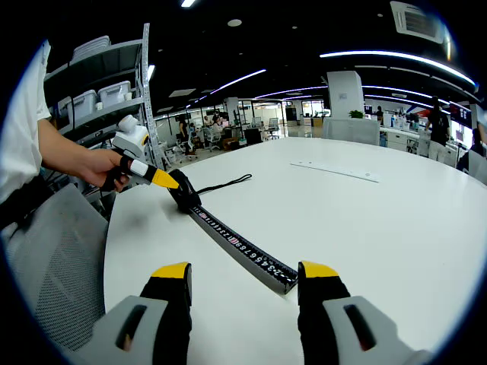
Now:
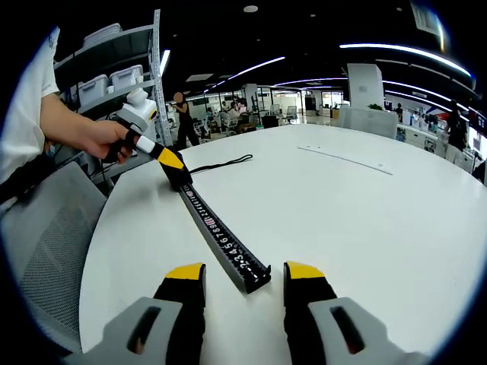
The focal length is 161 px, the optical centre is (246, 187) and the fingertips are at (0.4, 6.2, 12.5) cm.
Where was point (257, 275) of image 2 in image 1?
[290, 278]
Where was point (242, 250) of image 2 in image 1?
[272, 261]
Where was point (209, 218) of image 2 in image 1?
[232, 237]
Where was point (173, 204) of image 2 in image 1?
[186, 226]
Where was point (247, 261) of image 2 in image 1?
[279, 269]
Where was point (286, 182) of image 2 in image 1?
[288, 198]
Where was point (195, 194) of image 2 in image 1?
[209, 215]
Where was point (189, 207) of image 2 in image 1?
[205, 228]
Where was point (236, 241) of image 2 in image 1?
[264, 255]
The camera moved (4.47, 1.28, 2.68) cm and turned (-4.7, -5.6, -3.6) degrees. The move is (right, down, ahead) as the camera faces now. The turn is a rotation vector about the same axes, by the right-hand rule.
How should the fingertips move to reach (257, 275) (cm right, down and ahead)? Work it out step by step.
Same point in image 1: (290, 278)
Lens distortion: too large to triangulate
Estimated depth ≈ 11.7 cm
Right of the camera ≈ 0.9 cm
Down from the camera ≈ 7.1 cm
Offset = (right, down, depth) − fingertips = (0.9, 7.1, 11.7) − (0.4, 6.2, 12.5) = (0.5, 0.9, -0.8) cm
Is that point where the fingertips would close? yes
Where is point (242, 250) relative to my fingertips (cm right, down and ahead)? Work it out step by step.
Same point in image 1: (272, 261)
Lens distortion: small
Corrected for the turn = (272, 261) rotated by (4.7, 5.6, 3.6) degrees = (283, 249)
Disparity in x = 283 − 242 = 41 px
Pixels from centre = 283 − 246 = 37 px
Depth = (focal length × move right − pixels from centre × move ahead) ÷ disparity = (161 × 4.47 − 37 × 2.68) ÷ 41 = (719.67 − 99.16) ÷ 41 = 620.51 ÷ 41 = 15.1 cm
Right of the camera ≈ -0.4 cm
Down from the camera ≈ 6.3 cm
Offset = (right, down, depth) − fingertips = (-0.4, 6.3, 15.1) − (0.4, 6.2, 12.5) = (-0.8, 0.1, 2.6) cm
Is that point where the fingertips would close? no
